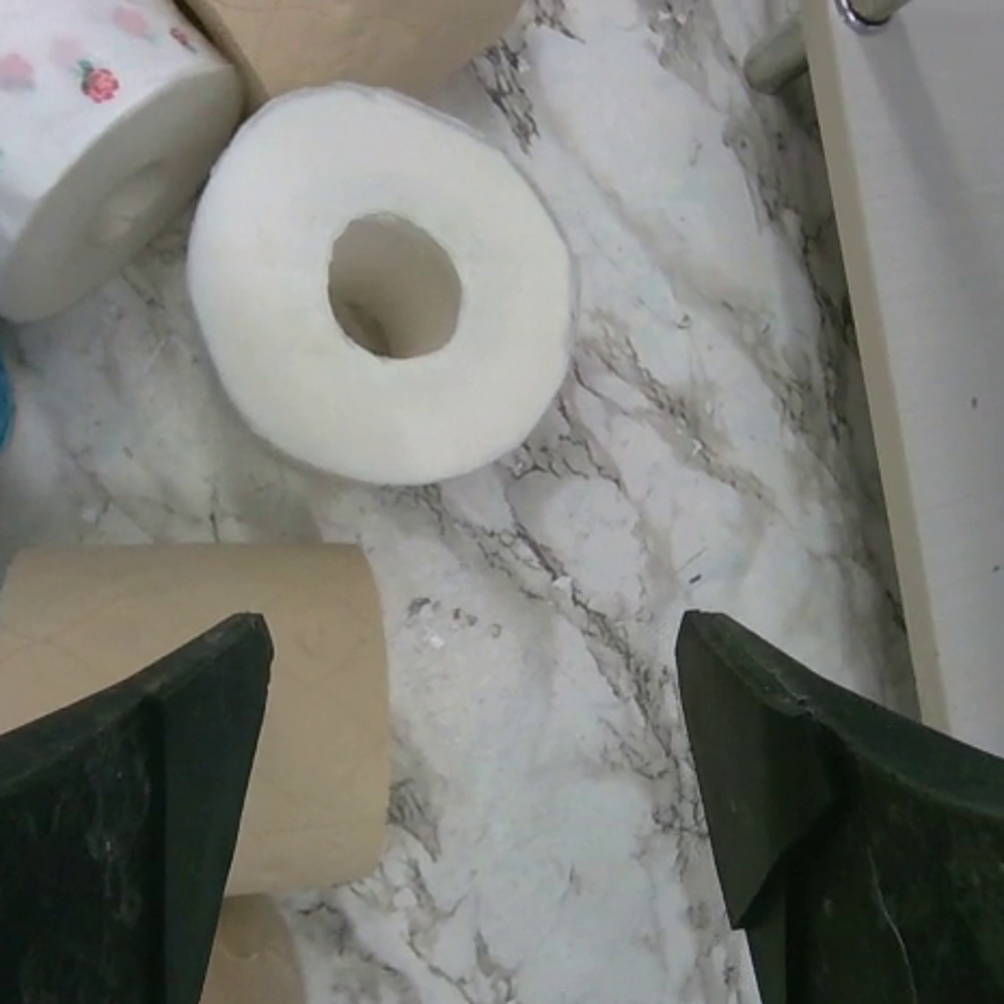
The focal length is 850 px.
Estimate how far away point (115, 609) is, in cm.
24.0
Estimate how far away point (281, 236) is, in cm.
22.4
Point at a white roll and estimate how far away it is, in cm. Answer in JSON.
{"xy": [381, 270], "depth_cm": 25.1}
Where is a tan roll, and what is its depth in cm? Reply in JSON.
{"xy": [87, 614], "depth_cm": 23.7}
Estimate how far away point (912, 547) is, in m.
0.365
